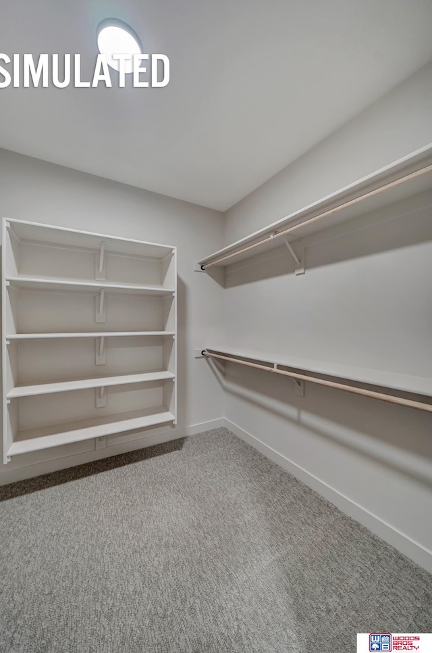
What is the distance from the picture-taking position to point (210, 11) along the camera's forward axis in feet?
3.18

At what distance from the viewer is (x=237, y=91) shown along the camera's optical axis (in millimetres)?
1311

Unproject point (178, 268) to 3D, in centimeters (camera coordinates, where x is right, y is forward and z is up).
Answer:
(-39, 243, 60)

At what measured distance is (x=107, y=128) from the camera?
5.05 ft

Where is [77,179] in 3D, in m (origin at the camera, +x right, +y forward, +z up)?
(-1.17, 1.98, 1.24)

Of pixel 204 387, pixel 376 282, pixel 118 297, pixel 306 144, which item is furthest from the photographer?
pixel 204 387

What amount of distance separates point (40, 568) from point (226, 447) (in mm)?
1480

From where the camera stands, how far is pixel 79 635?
90 cm

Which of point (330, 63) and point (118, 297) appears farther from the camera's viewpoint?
point (118, 297)

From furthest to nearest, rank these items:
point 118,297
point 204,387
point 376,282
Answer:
1. point 204,387
2. point 118,297
3. point 376,282

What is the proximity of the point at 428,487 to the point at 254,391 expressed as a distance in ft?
4.36

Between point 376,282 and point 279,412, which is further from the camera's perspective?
point 279,412

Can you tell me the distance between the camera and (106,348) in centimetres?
212

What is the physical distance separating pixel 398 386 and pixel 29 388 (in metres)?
2.25

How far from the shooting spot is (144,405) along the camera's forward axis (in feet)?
7.53

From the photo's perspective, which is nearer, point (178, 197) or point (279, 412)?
point (279, 412)

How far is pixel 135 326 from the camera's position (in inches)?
88.5

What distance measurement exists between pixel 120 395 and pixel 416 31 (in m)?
2.88

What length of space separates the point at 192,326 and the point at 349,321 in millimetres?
1519

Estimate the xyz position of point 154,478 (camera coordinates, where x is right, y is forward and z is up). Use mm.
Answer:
(-476, 1829, -1181)

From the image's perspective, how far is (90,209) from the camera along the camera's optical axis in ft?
6.66

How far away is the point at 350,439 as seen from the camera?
148 cm

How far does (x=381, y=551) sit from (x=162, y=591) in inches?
44.9
